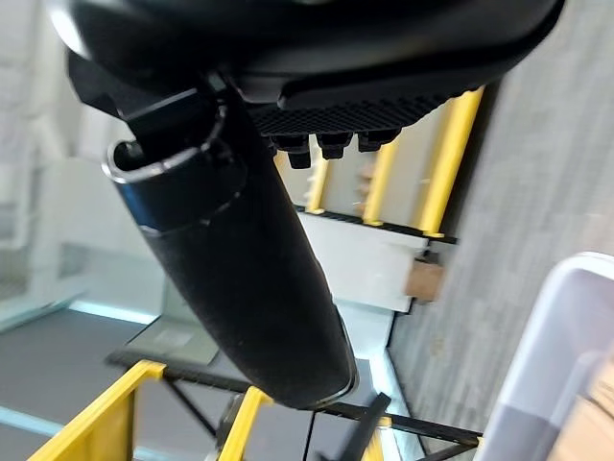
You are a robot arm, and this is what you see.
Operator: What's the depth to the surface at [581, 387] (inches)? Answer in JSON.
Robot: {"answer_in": 17.1}
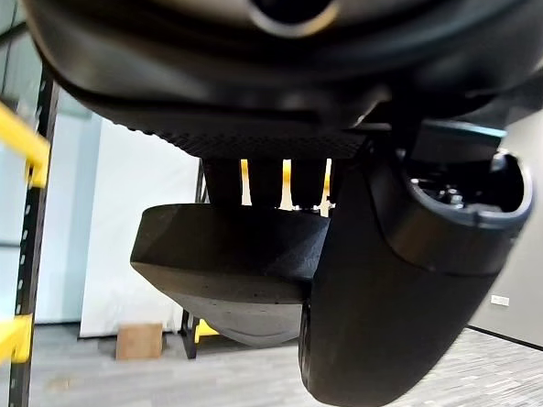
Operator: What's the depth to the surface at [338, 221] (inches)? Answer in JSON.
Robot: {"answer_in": 2.8}
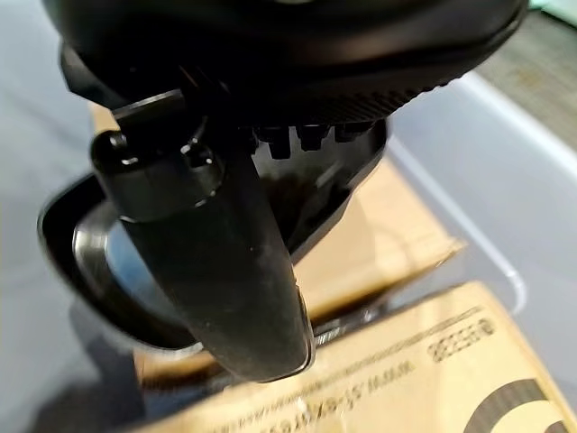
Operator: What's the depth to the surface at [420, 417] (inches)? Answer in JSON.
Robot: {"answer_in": 5.2}
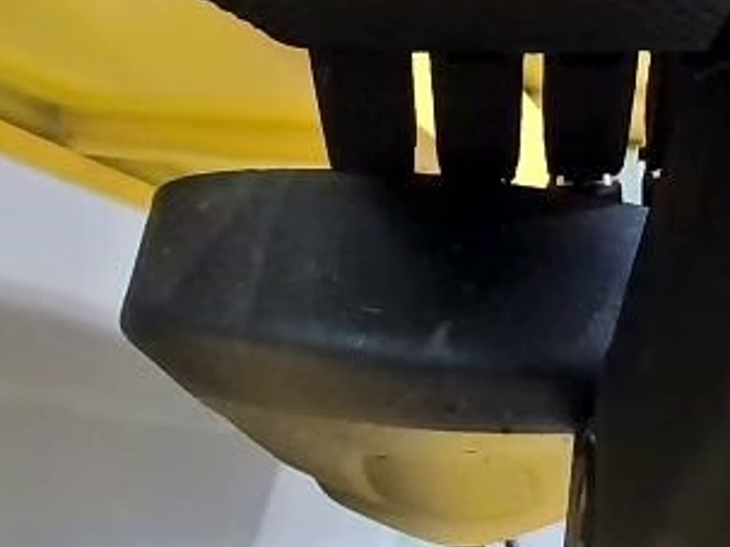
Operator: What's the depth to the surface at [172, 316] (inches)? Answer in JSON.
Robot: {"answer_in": 5.1}
